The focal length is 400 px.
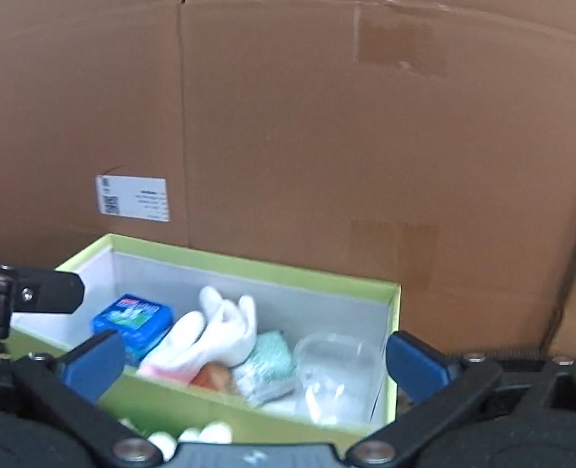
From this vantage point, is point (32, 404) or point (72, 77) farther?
point (72, 77)

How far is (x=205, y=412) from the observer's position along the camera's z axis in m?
0.207

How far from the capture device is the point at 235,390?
0.291 metres

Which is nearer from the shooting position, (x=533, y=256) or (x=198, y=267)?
(x=533, y=256)

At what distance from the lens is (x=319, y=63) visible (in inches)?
10.74

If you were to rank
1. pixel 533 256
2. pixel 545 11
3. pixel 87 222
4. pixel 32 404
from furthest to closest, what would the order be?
pixel 87 222, pixel 533 256, pixel 545 11, pixel 32 404

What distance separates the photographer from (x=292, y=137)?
29.9 cm

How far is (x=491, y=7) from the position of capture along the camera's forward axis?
22.6 centimetres

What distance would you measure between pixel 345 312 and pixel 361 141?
5.59 inches

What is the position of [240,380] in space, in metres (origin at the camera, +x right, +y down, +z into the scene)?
(-0.036, 0.114, 0.303)

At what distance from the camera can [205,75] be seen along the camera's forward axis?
0.295m

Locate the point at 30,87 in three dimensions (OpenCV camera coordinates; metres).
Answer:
(-0.262, -0.153, 0.340)

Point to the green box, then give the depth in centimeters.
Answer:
[242, 413], 20.0 centimeters

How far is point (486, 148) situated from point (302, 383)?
233 millimetres

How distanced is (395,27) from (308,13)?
0.062m

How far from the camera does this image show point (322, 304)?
1.122 feet

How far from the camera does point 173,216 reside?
35.3cm

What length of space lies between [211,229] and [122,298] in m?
0.099
